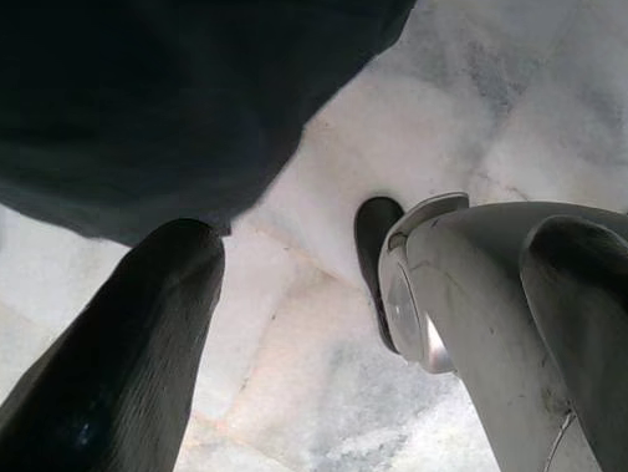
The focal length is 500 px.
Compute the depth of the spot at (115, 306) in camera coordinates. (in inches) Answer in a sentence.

The range from the camera to the spot at (115, 306) is 2.7 in.

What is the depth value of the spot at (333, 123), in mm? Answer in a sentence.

The spot at (333, 123) sits 602 mm from the camera.

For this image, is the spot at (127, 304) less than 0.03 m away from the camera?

no

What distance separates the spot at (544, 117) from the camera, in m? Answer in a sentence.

Looking through the camera, the spot at (544, 117) is about 0.590 m away.

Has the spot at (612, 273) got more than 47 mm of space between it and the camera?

yes

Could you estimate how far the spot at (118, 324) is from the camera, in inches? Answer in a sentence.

The z-distance from the camera to the spot at (118, 324) is 2.6 in.

